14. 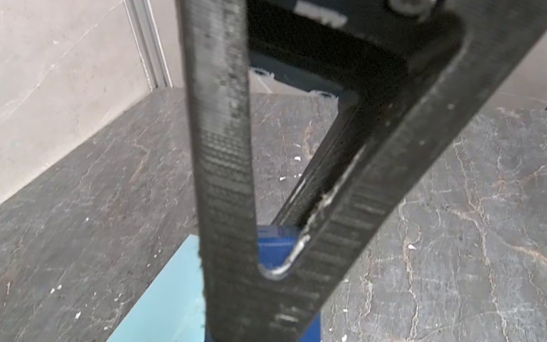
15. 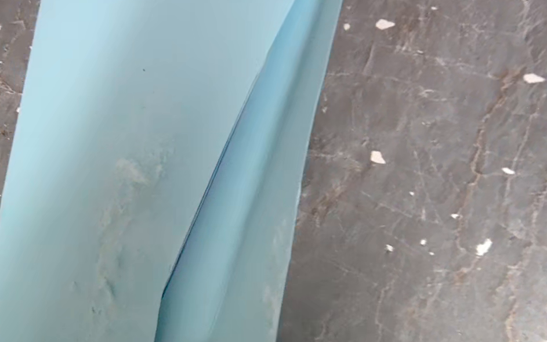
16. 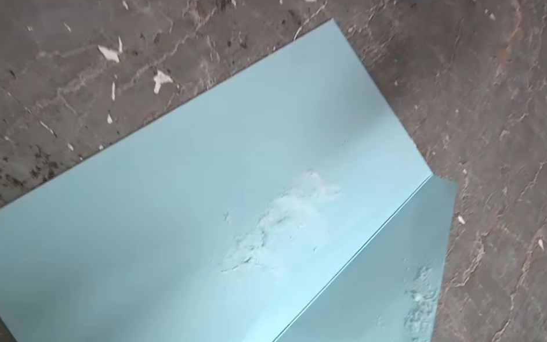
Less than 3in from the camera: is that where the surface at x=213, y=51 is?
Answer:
Nope
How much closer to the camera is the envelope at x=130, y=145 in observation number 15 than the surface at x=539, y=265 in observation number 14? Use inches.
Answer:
7.7in
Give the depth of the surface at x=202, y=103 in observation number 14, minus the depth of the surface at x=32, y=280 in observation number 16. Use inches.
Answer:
-3.1in
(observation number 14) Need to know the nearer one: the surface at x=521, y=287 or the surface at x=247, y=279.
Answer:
The surface at x=247, y=279
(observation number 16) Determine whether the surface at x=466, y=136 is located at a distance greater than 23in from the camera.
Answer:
Nope
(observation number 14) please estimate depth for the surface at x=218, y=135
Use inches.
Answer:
2.5in
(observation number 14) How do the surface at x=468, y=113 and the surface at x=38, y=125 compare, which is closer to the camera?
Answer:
The surface at x=468, y=113
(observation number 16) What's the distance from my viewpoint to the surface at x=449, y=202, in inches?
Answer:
9.8in
